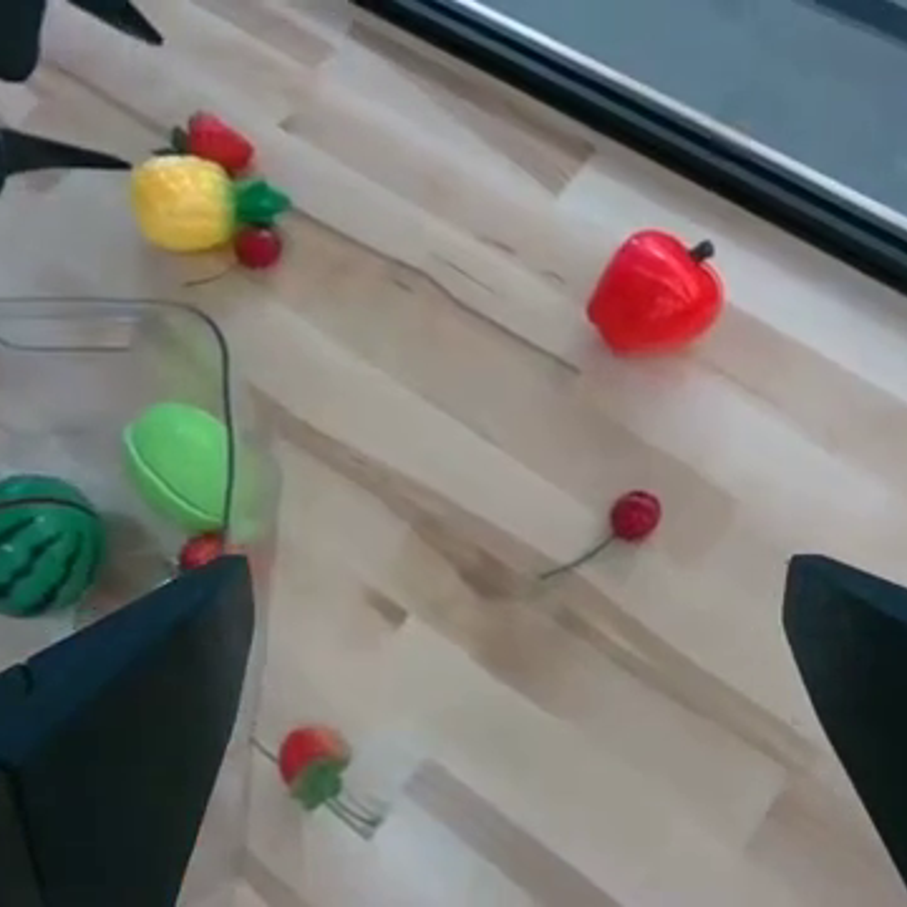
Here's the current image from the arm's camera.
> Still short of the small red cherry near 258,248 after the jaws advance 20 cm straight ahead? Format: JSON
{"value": true}
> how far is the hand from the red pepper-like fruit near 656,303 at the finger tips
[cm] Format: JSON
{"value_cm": 28.7}
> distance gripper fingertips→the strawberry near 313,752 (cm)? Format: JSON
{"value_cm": 27.2}
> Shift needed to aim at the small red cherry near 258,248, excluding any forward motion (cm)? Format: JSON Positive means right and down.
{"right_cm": -12.1, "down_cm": -0.3}
